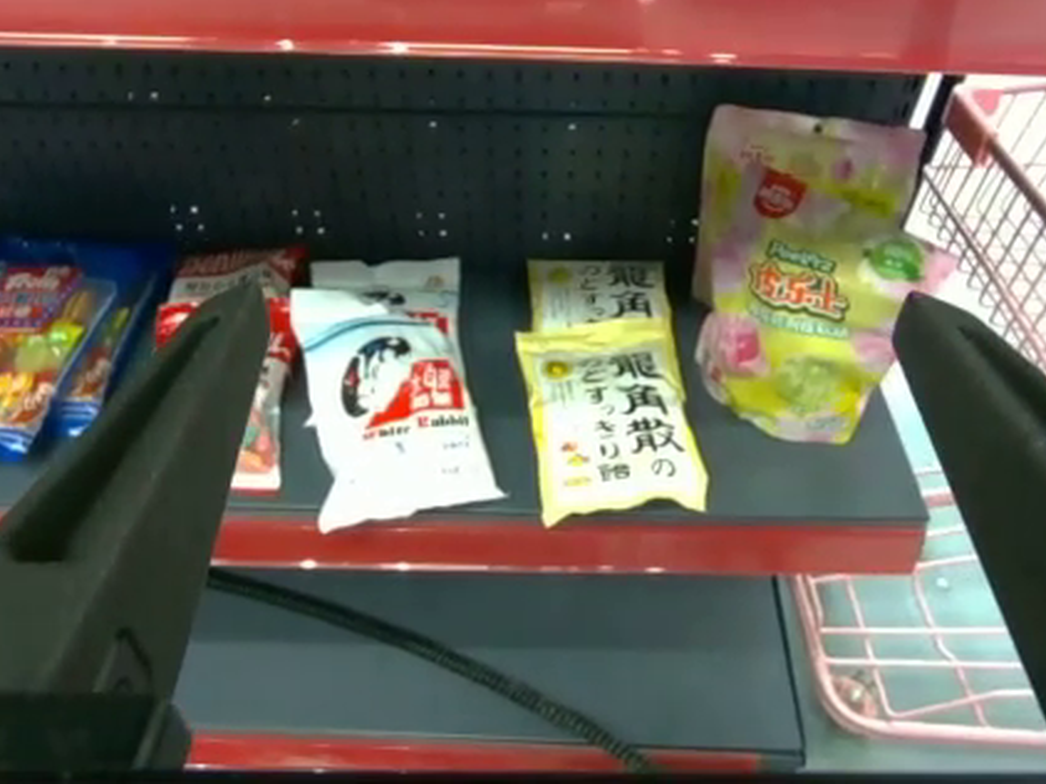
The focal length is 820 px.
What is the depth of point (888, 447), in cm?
64.1
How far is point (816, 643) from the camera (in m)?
0.880
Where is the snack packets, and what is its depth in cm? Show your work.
Location: (618, 398)
Edge pixels: (535, 432), (682, 410)
Size in pixels = sqrt((682 - 535)**2 + (432 - 410)**2) = 149 px
Real size ~ 11.5 cm
Depth = focal length * real size / size in pixels = 820 * 11.5 / 149 = 63.3 cm
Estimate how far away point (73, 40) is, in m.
0.325
